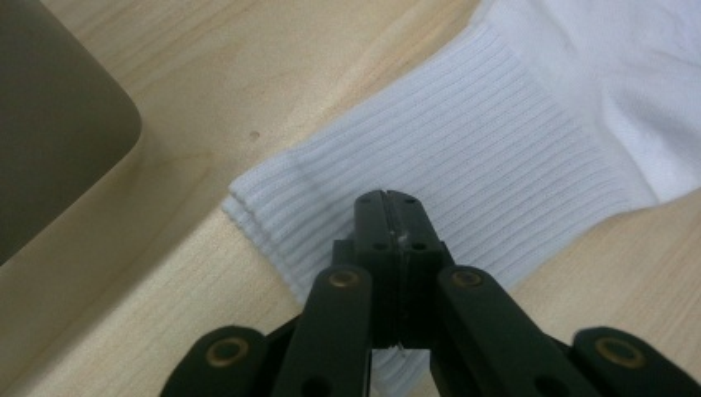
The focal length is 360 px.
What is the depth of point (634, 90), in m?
0.132
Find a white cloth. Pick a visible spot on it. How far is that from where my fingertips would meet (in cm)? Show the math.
Where the fingertips would meet: pixel (381, 222), depth ~ 11.4 cm
White cloth: pixel (534, 133), depth ~ 12.6 cm
Forward = object depth - fingertip depth = 12.6 - 11.4 = 1.2 cm
Right of the fingertips ~ 5.5 cm
Down from the fingertips ~ -3.1 cm
Straight-line distance = sqrt(forward**2 + right**2 + down**2) = sqrt(1.2**2 + 5.5**2 + (-3.1)**2) = 6.4 cm
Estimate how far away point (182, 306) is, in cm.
10.6
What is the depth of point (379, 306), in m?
0.067
